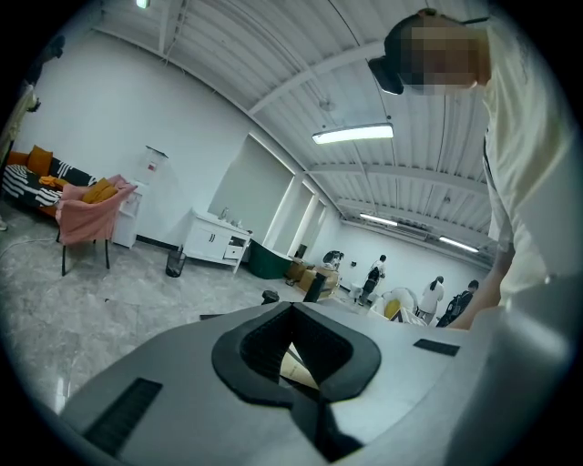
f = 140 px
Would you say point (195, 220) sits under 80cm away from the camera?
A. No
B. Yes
A
